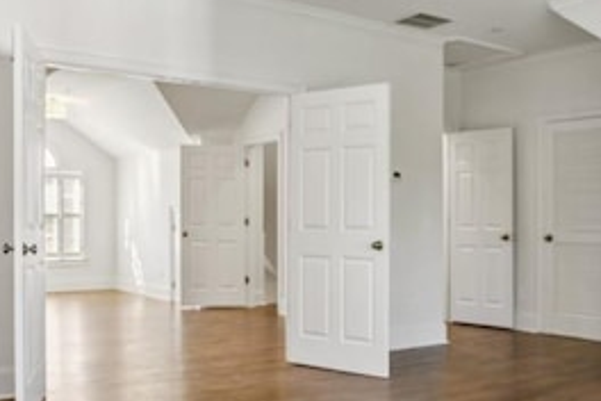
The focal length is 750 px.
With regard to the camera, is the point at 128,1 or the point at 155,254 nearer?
the point at 128,1

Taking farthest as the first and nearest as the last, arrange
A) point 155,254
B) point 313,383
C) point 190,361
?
point 155,254, point 190,361, point 313,383

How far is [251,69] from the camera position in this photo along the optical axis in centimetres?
602

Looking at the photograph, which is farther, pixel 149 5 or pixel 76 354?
pixel 76 354

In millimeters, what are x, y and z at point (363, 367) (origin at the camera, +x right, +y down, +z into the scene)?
(473, 1237, 5511)

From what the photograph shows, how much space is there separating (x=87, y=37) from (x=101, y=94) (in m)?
5.80

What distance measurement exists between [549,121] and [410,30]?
1.78m

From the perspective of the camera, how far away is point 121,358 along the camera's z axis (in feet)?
21.3

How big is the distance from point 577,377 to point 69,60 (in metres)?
4.12

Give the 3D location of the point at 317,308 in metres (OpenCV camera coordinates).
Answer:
(0.15, 0.84, 5.86)

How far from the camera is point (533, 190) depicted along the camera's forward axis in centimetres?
755

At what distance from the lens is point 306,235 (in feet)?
19.7

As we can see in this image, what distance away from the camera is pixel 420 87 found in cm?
697

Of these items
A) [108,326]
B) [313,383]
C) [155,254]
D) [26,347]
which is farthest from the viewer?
[155,254]

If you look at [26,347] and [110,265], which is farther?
[110,265]

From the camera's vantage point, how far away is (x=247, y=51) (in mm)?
6021

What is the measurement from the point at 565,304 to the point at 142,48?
15.0 feet

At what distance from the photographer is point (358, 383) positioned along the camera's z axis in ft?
17.1

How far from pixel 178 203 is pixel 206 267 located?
37.7 inches

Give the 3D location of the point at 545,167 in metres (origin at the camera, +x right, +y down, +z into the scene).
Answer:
(2.50, -0.34, 7.42)

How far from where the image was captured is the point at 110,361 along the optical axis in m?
6.39

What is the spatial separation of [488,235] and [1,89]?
4.91 meters

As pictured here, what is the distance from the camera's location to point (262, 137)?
33.9 feet
